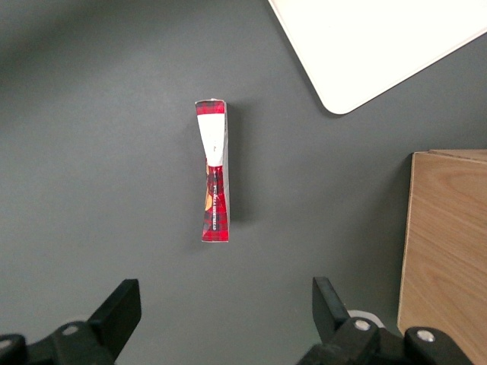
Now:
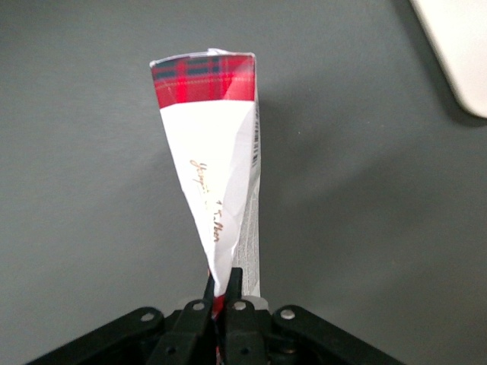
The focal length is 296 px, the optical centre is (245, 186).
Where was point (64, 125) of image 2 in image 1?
[124, 111]
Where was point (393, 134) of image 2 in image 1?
[292, 119]
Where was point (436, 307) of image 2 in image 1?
[320, 214]
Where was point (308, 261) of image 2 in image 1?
[250, 186]
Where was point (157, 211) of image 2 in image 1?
[170, 158]
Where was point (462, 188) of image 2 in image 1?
[329, 148]
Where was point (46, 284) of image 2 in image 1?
[109, 198]
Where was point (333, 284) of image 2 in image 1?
[264, 200]
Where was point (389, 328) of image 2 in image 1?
[295, 226]
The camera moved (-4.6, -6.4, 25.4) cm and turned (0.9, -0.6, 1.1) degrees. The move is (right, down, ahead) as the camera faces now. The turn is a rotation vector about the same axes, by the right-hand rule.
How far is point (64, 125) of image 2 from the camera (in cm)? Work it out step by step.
In image 1: (124, 111)
Lens distortion: small
Corrected for the turn = (124, 111) rotated by (-0.9, 0.6, -1.1) degrees = (127, 119)
Shift in x = 127 − 64 = 63 px
Pixels from centre = 127 − 245 = -118 px
Depth = (focal length × move right − pixels from centre × move ahead) / shift = (296 × (-4.6) − (-118) × 25.4) / 63 = (-1361.6 − (-2997.2)) / 63 = 1635.6 / 63 = 26.0 cm
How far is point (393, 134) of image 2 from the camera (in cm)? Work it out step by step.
In image 1: (292, 119)
Lens distortion: small
Corrected for the turn = (292, 119) rotated by (-0.9, 0.6, -1.1) degrees = (294, 123)
Shift in x = 294 − 393 = -99 px
Pixels from centre = 294 − 245 = 49 px
Depth = (focal length × move right − pixels from centre × move ahead) / shift = (296 × (-4.6) − 49 × 25.4) / (-99) = (-1361.6 − 1244.6) / (-99) = -2606.2 / (-99) = 26.3 cm
